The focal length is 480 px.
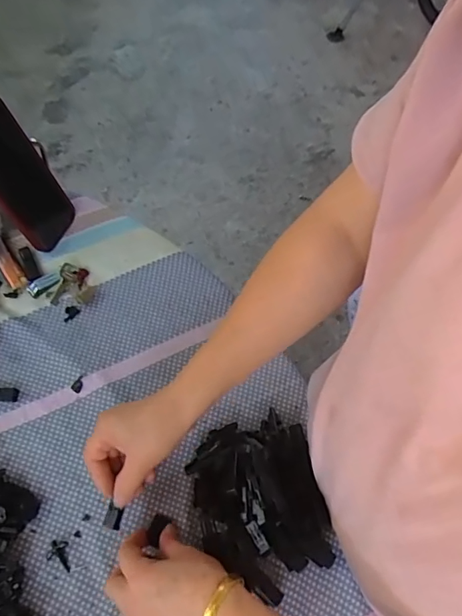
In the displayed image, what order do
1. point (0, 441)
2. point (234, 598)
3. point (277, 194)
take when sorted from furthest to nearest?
point (277, 194) > point (0, 441) > point (234, 598)

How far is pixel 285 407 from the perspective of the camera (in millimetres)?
495

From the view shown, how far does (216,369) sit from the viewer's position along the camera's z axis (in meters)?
0.393

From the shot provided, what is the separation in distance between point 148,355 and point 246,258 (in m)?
1.120

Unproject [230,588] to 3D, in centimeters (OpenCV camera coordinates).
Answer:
(0.0, 20.8, 33.5)

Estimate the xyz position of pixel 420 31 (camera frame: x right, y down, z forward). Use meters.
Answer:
(0.893, -1.291, 2.372)

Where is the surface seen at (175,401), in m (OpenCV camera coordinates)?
(-0.045, 0.078, 0.388)

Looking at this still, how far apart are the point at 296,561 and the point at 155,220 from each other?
1.435m

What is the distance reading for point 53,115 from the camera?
2.148 meters

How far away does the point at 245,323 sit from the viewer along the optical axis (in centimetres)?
39.6

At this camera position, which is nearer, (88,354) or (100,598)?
(100,598)

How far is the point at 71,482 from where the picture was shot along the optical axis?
45.0cm

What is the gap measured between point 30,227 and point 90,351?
17.7 cm

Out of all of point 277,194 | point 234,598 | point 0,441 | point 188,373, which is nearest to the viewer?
point 234,598

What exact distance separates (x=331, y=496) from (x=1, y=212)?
476mm

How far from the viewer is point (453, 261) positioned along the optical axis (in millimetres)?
208

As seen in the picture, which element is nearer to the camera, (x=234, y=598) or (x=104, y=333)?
(x=234, y=598)

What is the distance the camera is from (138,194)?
5.932ft

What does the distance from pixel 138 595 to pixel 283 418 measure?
217 millimetres

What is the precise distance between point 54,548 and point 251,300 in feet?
0.932

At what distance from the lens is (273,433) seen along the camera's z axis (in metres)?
0.461

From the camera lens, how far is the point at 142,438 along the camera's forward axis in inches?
15.22

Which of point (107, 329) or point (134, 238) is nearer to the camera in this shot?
point (107, 329)
